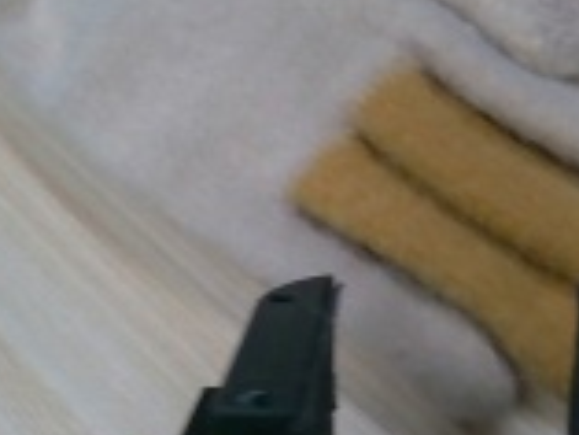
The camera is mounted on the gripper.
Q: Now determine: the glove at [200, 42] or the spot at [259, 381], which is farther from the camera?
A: the glove at [200, 42]
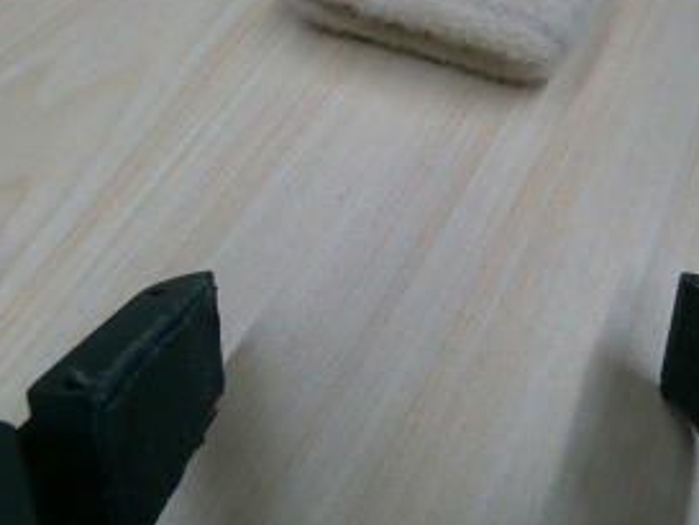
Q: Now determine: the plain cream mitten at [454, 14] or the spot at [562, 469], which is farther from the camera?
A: the plain cream mitten at [454, 14]
